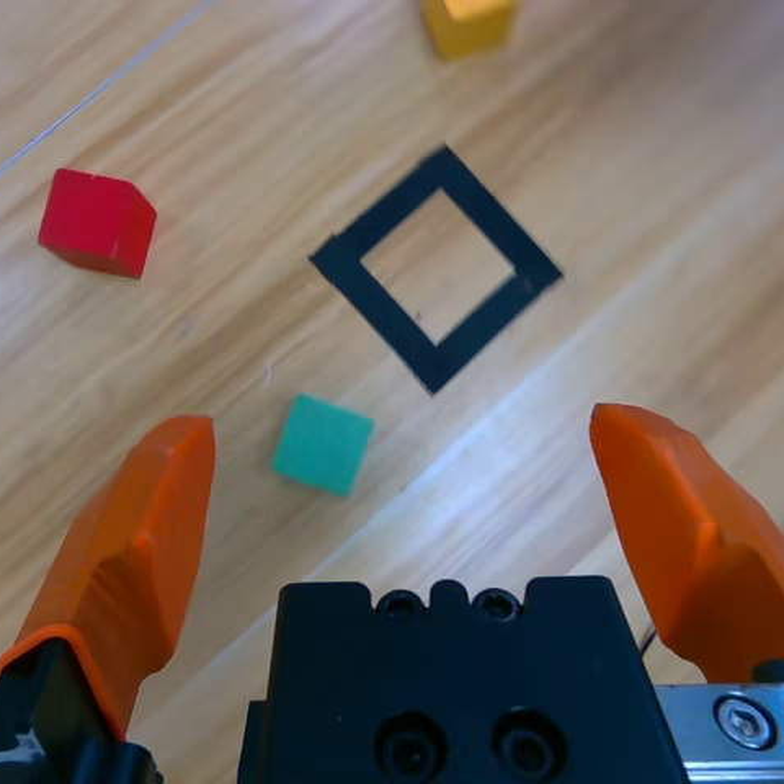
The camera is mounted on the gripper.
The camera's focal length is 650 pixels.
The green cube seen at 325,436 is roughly 4cm across.
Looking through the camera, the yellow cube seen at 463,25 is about 34cm away.
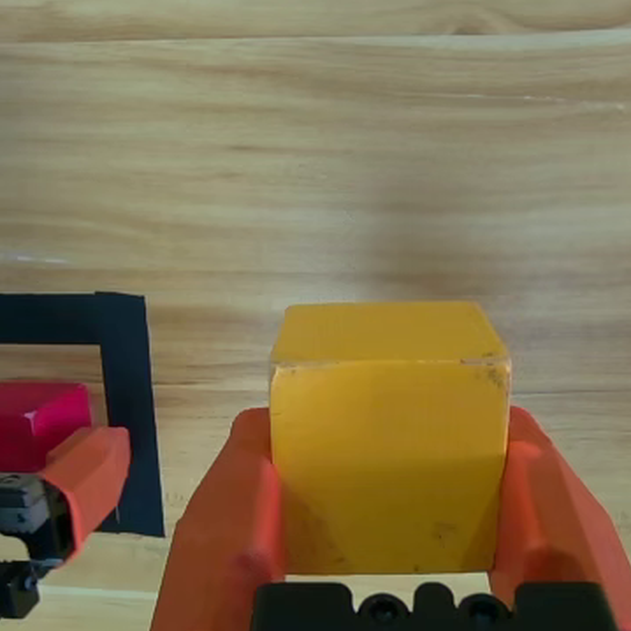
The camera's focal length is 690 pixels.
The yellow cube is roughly 4cm across.
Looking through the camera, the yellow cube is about 12cm away.
